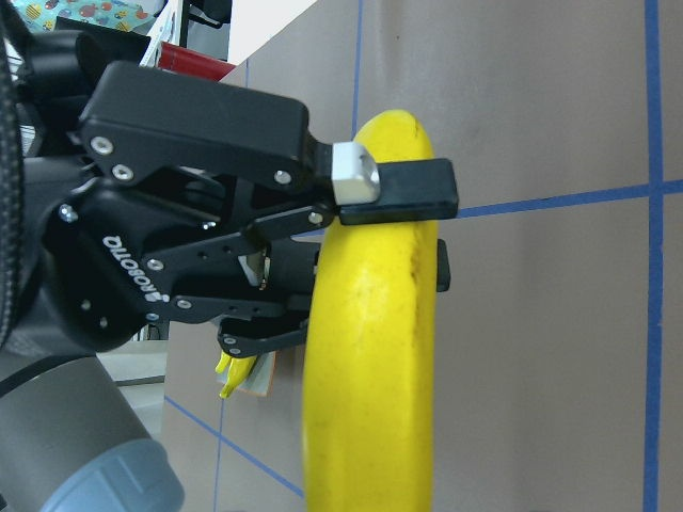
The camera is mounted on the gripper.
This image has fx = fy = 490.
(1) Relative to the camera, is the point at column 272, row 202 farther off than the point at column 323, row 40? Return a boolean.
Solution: False
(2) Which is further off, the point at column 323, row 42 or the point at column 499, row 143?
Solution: The farther one is the point at column 323, row 42.
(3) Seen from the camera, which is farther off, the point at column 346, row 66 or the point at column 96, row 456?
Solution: The point at column 346, row 66 is farther.
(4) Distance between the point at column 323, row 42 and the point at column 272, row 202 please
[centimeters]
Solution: It's about 72.6 cm.
